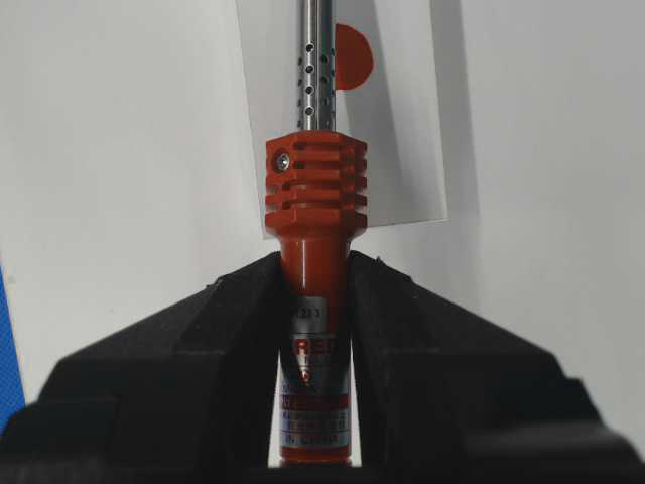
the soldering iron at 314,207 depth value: 15 centimeters
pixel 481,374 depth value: 8 centimeters
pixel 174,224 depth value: 21 centimeters
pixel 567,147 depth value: 21 centimeters
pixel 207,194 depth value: 21 centimeters
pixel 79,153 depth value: 21 centimeters
